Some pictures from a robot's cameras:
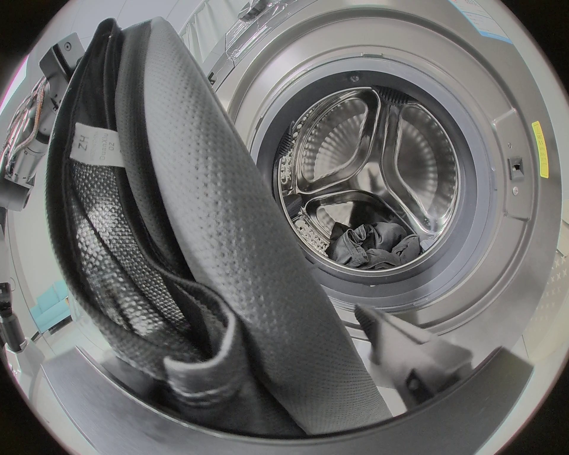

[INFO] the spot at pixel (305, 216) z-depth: 53.4 centimetres
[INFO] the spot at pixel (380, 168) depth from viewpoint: 34.2 centimetres
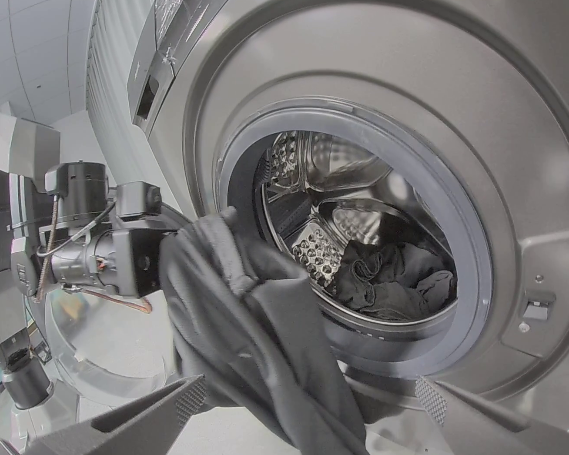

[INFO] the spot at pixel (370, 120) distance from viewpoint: 12.2 centimetres
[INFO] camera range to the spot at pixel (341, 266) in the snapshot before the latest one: 28.0 centimetres
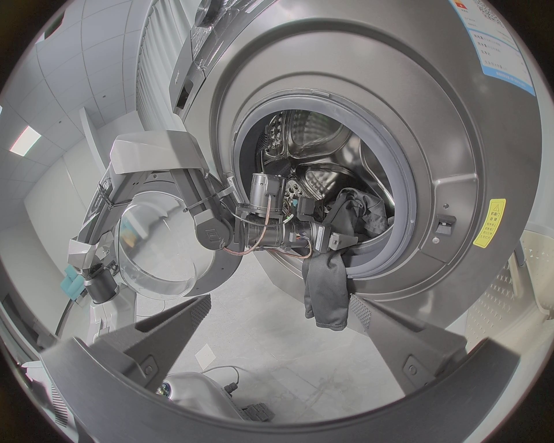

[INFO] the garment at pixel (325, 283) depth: 27.0 centimetres
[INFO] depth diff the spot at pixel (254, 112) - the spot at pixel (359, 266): -5.8 centimetres
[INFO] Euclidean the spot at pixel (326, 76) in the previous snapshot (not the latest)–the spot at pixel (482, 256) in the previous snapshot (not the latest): 14.4 centimetres
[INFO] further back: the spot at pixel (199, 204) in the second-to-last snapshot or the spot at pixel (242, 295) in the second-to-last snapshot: the spot at pixel (199, 204) in the second-to-last snapshot
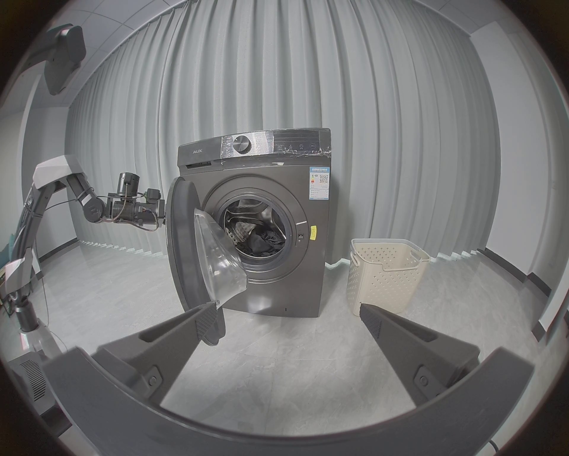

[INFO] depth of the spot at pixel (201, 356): 49.3 centimetres
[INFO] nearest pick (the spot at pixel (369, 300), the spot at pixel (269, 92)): the spot at pixel (369, 300)
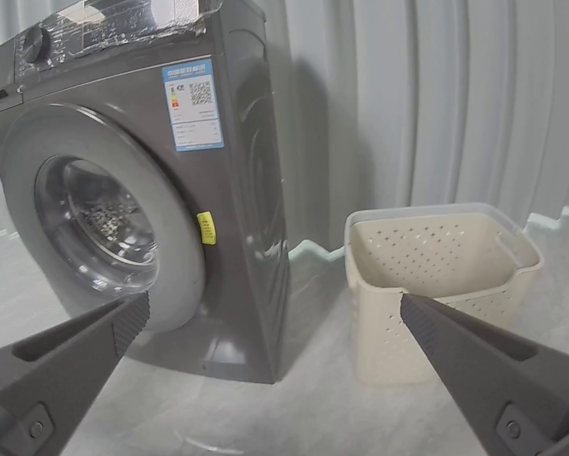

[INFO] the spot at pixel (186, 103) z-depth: 29.3 centimetres
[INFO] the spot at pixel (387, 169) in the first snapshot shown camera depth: 33.2 centimetres
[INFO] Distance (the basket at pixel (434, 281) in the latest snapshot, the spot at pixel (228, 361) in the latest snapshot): 56.9 centimetres
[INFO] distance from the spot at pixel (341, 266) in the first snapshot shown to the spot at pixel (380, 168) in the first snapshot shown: 27.0 centimetres
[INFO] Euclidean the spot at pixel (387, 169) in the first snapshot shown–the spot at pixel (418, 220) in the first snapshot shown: 15.9 centimetres
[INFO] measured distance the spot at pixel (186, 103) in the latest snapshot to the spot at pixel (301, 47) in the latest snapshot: 57.7 centimetres
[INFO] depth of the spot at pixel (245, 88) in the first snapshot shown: 18.0 centimetres
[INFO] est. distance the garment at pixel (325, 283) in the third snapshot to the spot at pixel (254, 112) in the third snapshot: 31.1 centimetres
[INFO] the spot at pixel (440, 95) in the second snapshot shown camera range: 9.1 centimetres
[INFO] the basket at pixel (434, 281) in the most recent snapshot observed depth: 72.2 centimetres
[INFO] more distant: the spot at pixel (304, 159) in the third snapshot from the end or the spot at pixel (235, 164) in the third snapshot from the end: the spot at pixel (304, 159) in the third snapshot from the end
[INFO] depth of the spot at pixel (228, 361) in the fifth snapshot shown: 60.1 centimetres
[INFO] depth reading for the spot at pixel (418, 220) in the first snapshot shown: 33.0 centimetres
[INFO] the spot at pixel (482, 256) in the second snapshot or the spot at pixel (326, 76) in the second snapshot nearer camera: the spot at pixel (482, 256) in the second snapshot
